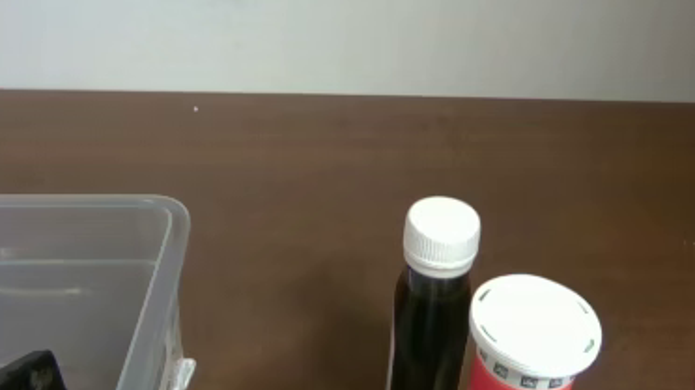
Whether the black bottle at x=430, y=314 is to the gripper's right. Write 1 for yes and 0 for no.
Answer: 1
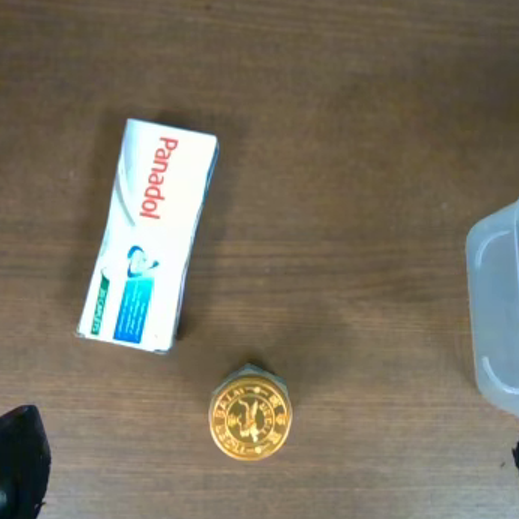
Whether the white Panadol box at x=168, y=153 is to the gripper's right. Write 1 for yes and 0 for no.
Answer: 0
